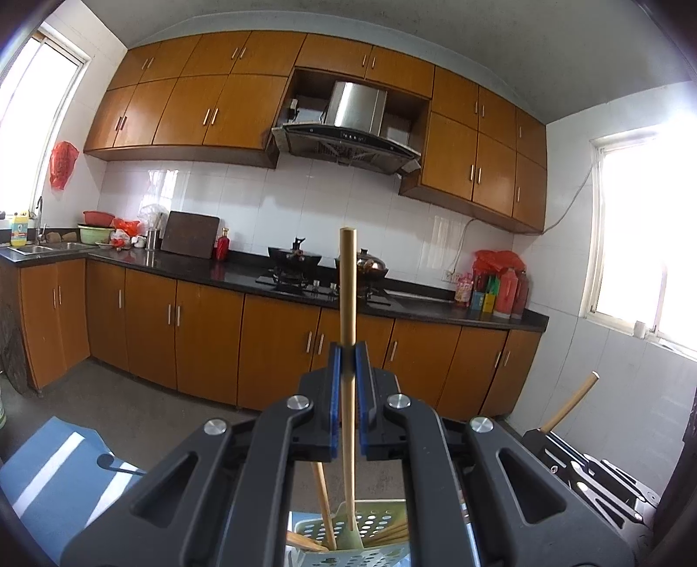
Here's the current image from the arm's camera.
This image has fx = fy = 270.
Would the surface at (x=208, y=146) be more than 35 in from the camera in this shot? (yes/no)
Yes
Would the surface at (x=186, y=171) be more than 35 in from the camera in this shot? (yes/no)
Yes
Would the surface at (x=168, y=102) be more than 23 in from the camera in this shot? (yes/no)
Yes
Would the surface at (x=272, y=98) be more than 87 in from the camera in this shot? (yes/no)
No
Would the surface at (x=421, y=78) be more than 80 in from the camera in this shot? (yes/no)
No
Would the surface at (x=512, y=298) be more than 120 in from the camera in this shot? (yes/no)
No
